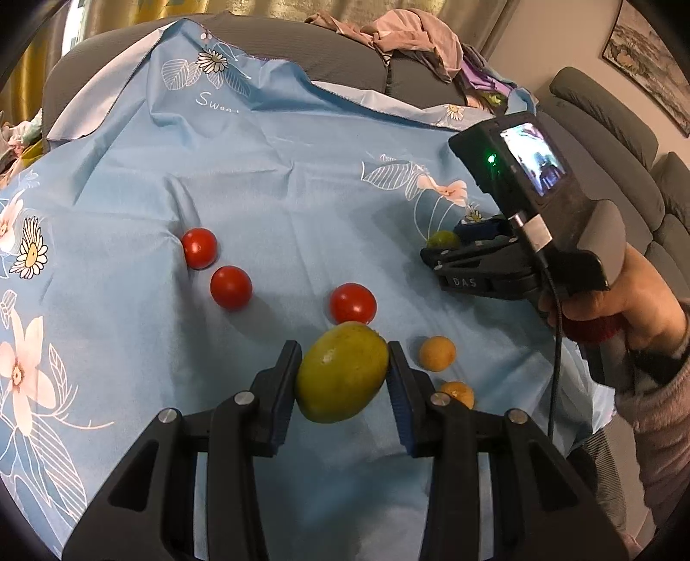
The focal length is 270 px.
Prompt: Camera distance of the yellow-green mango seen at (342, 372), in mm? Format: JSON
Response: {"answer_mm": 91}

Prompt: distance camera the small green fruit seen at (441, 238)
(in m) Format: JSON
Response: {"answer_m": 0.244}

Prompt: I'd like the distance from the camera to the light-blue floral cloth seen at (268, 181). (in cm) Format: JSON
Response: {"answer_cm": 22.1}

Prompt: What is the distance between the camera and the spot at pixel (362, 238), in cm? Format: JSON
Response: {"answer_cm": 24.2}

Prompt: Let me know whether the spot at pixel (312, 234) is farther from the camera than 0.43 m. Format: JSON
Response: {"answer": false}

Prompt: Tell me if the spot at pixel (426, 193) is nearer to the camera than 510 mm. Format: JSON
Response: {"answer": true}

